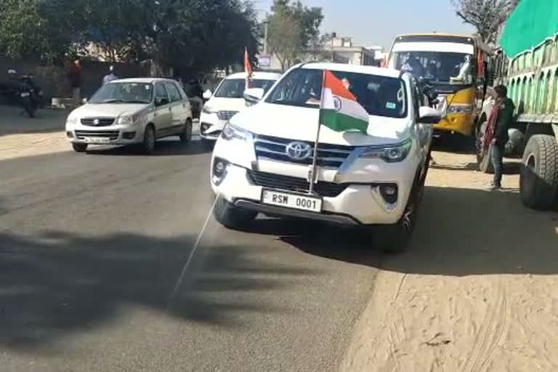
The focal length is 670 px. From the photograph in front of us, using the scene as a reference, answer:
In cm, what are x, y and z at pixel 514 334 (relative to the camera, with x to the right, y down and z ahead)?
(161, 102, 462)

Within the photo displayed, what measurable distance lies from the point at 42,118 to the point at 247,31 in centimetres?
1734

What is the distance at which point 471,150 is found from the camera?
1684cm

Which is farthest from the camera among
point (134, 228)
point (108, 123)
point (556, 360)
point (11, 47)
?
point (11, 47)

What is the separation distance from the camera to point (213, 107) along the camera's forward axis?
14367mm

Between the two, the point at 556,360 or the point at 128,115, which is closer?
the point at 556,360

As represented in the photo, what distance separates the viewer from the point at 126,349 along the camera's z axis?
407 cm

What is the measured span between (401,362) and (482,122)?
10158mm

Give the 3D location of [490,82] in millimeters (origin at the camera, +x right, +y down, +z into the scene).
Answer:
(5145, -2515, 16344)

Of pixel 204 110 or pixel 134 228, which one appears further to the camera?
pixel 204 110

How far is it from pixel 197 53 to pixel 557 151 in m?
26.5

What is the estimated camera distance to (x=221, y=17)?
1320 inches

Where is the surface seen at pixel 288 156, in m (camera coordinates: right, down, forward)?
(0.09, -0.26, 6.01)

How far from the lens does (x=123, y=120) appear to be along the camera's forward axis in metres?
13.1

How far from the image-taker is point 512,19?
11.8 m

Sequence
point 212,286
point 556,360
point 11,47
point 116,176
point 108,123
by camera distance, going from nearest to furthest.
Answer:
point 556,360 → point 212,286 → point 116,176 → point 108,123 → point 11,47

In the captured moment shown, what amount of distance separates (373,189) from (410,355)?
6.54 ft

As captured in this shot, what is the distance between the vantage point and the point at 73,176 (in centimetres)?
1034

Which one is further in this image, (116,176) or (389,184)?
(116,176)

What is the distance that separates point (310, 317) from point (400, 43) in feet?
43.1

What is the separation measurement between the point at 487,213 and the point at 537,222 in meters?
0.66

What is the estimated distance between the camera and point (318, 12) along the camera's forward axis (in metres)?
73.6

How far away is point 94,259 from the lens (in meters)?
5.81
